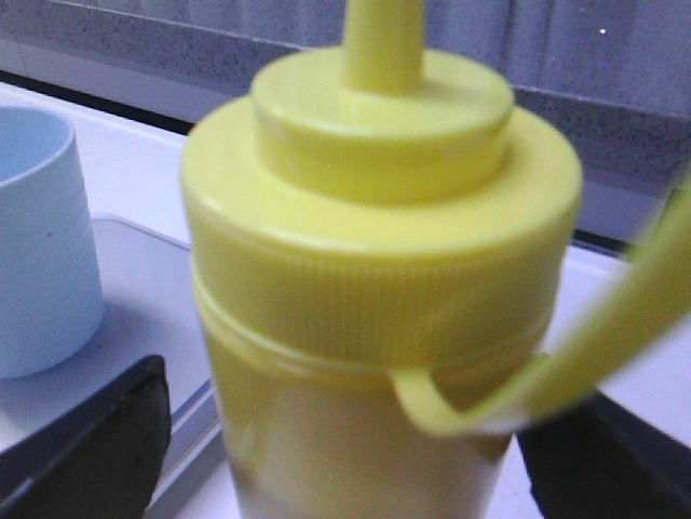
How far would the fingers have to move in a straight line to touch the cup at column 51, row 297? 5.0 inches
